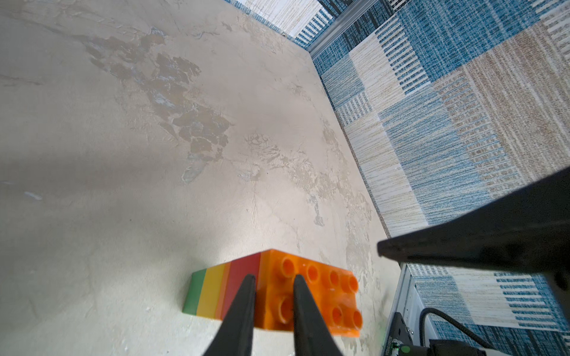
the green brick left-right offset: Left: 70 mm.
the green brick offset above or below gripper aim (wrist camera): Down: 78 mm.
